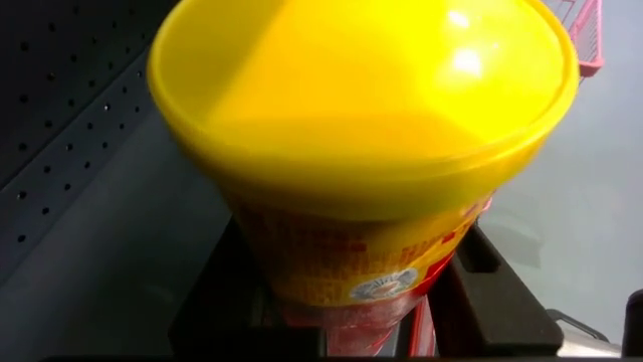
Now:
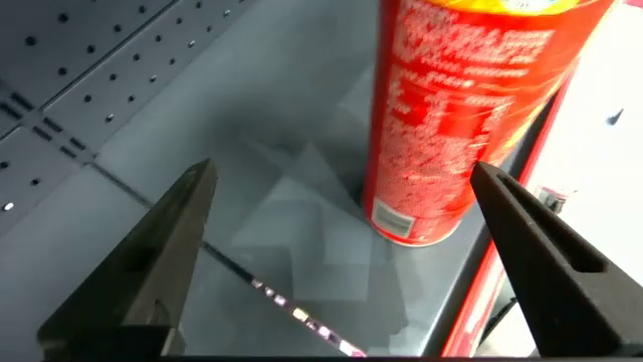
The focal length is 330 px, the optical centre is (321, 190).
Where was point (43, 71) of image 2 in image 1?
out of view
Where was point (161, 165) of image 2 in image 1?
[44, 343]
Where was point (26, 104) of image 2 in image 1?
out of view
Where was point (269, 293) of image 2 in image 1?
out of view
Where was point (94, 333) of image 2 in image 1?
on the gripper
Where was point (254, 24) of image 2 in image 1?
[141, 146]
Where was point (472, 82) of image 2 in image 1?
moved
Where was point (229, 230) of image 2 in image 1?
out of view
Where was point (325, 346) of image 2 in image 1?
out of view
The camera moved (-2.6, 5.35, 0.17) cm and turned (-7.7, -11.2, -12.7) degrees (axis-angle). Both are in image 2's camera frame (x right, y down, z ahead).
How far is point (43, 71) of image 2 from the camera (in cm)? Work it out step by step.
In image 1: out of view, so can't triangulate
Depth ~ 22.7 cm
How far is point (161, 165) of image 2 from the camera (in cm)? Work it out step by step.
In image 1: (44, 343)
Lens distortion: small
Without the rotation = (44, 343) rotated by (7.7, 11.2, 12.7) degrees = (130, 230)
Parallax in y = 230 - 165 = 65 px
Pixels from centre = 230 - 190 = 40 px
Depth = (focal length * move down - pixels from centre * move ahead) / parallax = (330 * 5.35 - 40 * 0.17) / 65 = (1765.5 - 6.8) / 65 = 1758.7 / 65 = 27.1 cm
